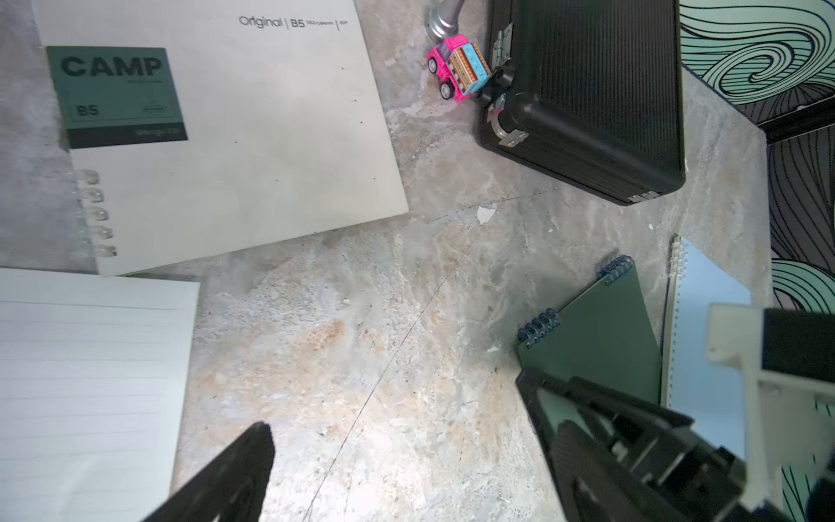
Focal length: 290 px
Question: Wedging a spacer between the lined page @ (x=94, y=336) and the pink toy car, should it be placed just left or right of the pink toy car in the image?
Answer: left

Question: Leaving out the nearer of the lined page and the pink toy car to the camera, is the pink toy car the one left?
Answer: yes

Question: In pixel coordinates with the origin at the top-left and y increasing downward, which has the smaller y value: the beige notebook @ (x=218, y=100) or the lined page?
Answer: the beige notebook

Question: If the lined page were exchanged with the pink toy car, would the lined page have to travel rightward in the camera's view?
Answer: yes

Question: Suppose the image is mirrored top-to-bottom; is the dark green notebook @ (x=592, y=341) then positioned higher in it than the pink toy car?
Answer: yes

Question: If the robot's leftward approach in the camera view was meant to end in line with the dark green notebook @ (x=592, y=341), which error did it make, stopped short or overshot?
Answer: overshot

